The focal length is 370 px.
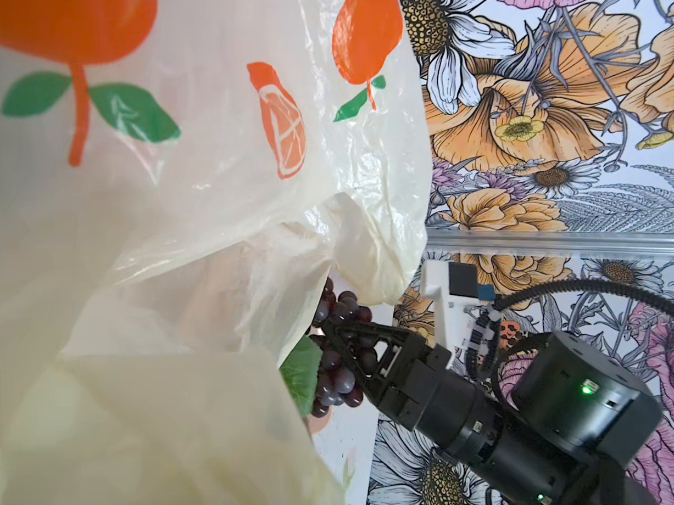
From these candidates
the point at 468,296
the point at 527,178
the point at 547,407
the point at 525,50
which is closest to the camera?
the point at 547,407

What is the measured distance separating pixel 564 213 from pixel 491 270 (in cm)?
18.9

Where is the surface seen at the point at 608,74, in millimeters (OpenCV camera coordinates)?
(354, -222, 534)

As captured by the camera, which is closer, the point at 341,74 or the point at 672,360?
the point at 341,74

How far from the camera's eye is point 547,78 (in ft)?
1.802

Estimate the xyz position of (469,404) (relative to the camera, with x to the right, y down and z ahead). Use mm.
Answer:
(101, 111, 316)

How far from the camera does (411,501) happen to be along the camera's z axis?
2.641 ft

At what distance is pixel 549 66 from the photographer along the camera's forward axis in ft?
1.748

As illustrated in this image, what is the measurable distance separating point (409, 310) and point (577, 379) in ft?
2.263

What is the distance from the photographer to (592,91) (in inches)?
22.03

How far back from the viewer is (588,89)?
0.558m

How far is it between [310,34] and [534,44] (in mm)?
461

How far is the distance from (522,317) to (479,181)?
0.306m

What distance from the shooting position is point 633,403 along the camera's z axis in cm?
27.4

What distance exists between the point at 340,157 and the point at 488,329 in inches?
8.73

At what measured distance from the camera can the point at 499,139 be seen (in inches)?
26.21

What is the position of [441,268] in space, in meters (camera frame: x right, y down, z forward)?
(0.092, 0.012, 0.359)

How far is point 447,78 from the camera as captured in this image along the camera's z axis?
571mm

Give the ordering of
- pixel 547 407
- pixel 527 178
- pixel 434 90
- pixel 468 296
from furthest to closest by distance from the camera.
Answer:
pixel 527 178 > pixel 434 90 > pixel 468 296 > pixel 547 407

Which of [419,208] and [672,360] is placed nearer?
[419,208]

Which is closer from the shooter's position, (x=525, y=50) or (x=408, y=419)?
(x=408, y=419)

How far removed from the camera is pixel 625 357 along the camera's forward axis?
79.1 cm

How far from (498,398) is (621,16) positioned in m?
0.441
